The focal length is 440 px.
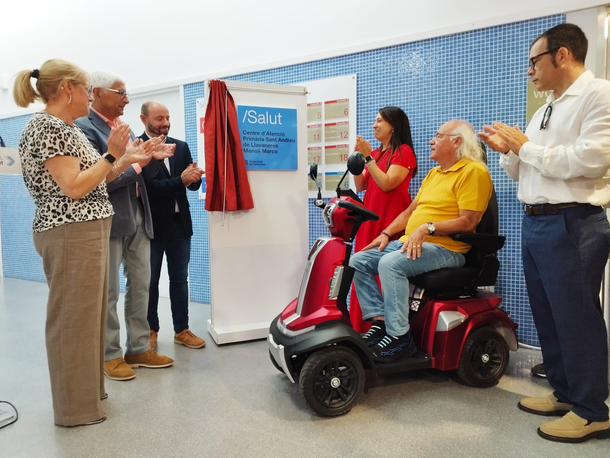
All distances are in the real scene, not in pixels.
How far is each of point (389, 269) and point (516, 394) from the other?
900mm

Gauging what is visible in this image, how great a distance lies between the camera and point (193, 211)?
4.27 meters

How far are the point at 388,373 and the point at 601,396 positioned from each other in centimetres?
92

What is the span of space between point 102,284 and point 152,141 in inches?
27.7

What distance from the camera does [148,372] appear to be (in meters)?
2.59

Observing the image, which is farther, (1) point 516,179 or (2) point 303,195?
(2) point 303,195

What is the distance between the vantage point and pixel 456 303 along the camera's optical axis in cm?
226

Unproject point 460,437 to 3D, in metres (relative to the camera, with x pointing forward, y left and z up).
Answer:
(1.82, -0.64, -0.86)

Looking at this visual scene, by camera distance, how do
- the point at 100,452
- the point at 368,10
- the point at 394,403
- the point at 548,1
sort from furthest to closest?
the point at 368,10
the point at 548,1
the point at 394,403
the point at 100,452

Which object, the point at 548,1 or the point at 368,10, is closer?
the point at 548,1

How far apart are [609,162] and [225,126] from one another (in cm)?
210

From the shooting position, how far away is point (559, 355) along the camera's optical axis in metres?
1.98

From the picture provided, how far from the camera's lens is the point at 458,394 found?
2.23m

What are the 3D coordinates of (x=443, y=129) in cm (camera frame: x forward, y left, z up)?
(239, -75, 54)

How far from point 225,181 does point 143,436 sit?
1583 mm

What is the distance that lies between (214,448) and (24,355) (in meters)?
1.90

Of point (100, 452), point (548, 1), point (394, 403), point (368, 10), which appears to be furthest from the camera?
point (368, 10)

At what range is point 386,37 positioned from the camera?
10.8 ft

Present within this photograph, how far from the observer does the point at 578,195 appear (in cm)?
173

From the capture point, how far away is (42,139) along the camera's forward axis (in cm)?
180

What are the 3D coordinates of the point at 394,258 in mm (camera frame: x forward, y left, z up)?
(2244, -455, -151)

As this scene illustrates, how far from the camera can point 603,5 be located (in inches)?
101

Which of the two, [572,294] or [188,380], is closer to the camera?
[572,294]
